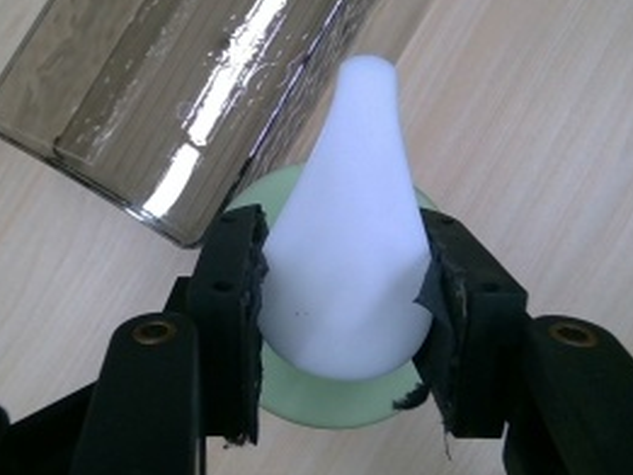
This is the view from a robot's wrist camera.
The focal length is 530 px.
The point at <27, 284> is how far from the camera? 35.6 centimetres.
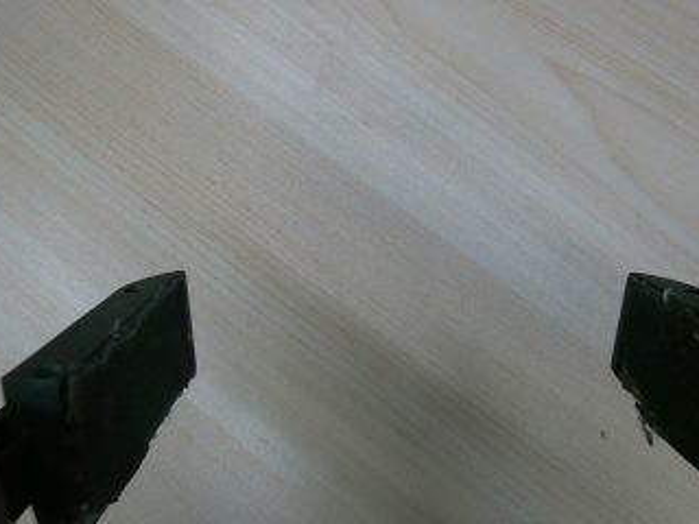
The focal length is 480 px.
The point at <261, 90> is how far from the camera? 15.1 centimetres.
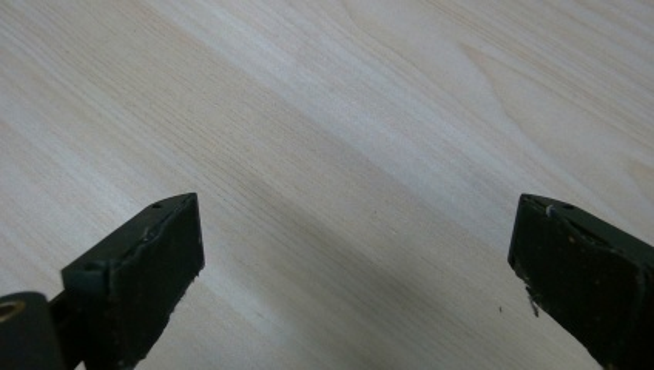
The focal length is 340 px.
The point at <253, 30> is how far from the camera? 15.3 centimetres.
